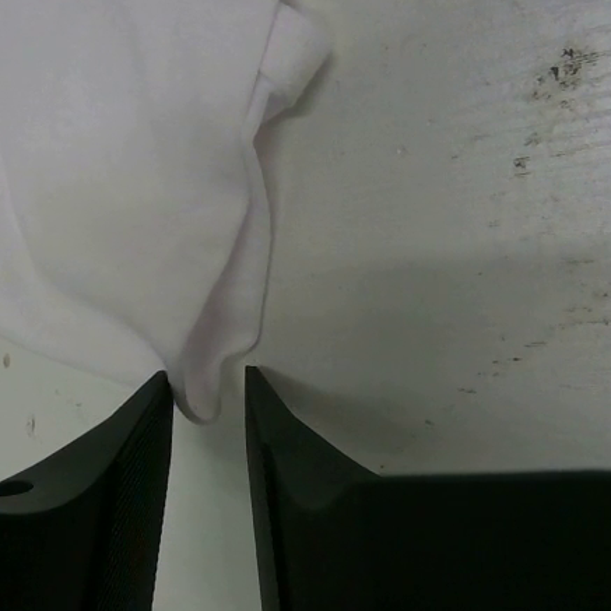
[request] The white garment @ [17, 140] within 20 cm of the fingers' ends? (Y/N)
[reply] Y.
